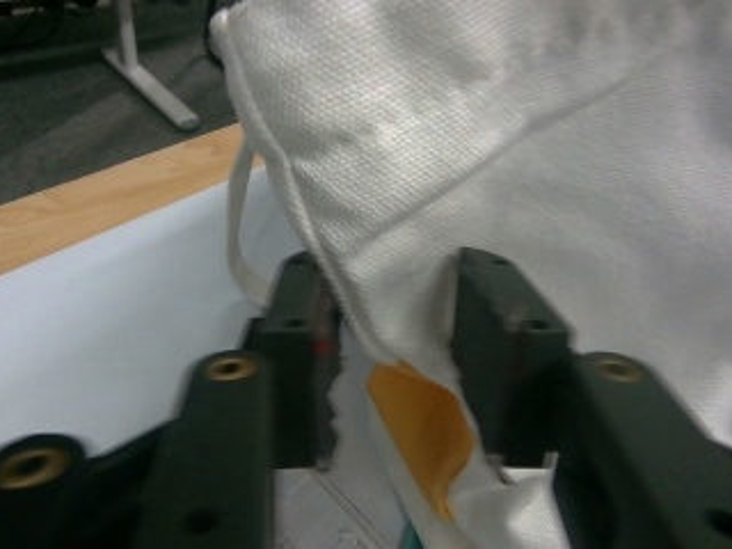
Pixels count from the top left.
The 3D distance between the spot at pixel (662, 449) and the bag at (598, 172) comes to 8.9 cm.
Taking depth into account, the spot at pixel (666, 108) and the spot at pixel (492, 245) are 5.9 cm apart.
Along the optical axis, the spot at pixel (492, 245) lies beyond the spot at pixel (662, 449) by 6.7 cm.
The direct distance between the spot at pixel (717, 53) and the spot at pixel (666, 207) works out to 4.0 cm.
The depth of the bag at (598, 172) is 12.9 cm.
